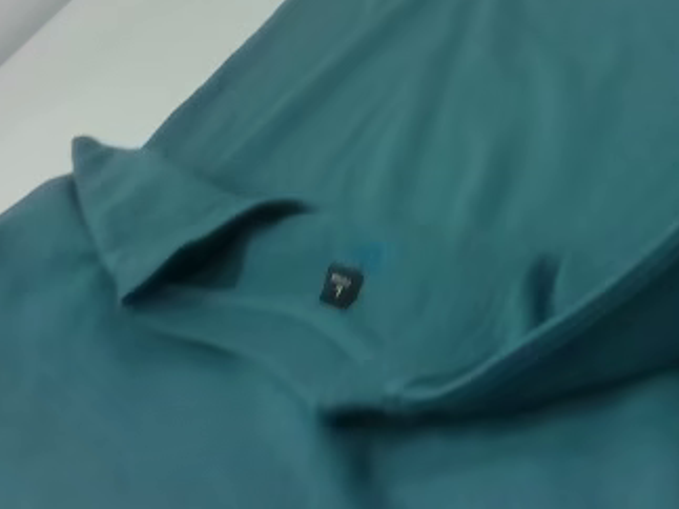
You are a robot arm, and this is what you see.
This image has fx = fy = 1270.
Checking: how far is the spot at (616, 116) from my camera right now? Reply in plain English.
The depth is 0.424 m.
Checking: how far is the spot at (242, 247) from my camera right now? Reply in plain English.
The depth is 0.494 m.
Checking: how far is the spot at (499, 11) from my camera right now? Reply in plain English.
The depth is 0.535 m.
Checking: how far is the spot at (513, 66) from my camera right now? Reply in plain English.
The depth is 0.491 m.
